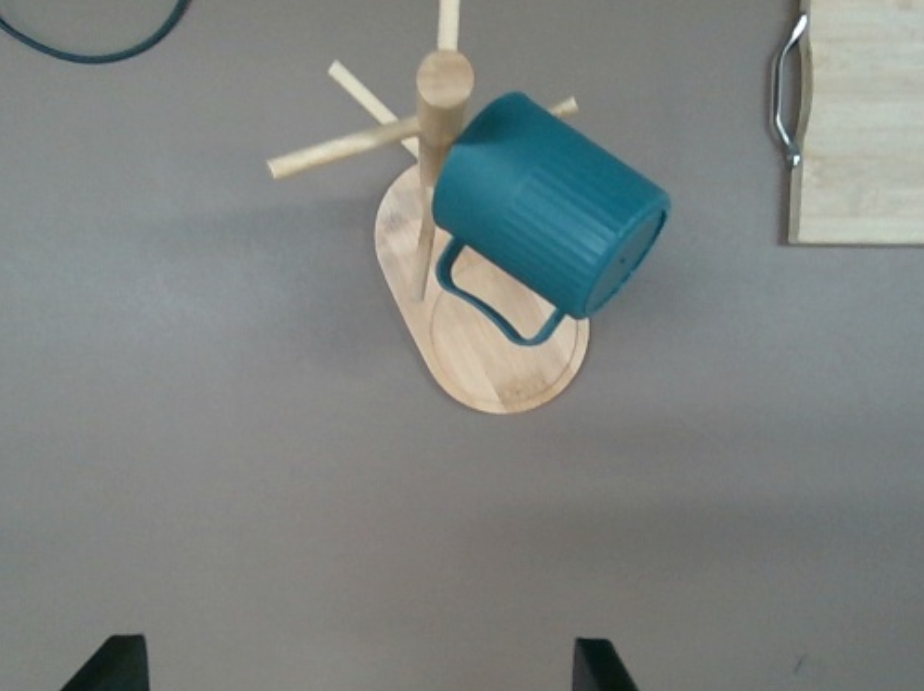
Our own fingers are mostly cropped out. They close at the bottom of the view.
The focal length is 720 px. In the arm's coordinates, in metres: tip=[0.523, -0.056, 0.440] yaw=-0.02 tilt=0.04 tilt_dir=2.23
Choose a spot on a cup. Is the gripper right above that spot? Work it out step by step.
Cup: at (530, 195)
Spot straight below the gripper: (406, 451)
Error right in the image ≈ 0.069 m
Error up in the image ≈ 0.152 m
Image right, in the arm's axes = (cos(yaw), sin(yaw)) = (cos(-0.02), sin(-0.02)) = (1.000, -0.020)
Image up, in the arm's axes = (-sin(yaw), cos(yaw)) = (0.020, 1.000)
Move = error right × image right + error up × image up = 0.069 × (1.000, -0.020) + 0.152 × (0.020, 1.000) = (0.072, 0.151) m
New position = tip + move = (0.523, -0.056) + (0.072, 0.151) = (0.595, 0.095) m
Distance to move = √(0.072² + 0.151²) = 0.167 m
Lined up (within 0.02 m)? 0.167 ≥ 0.02, so no
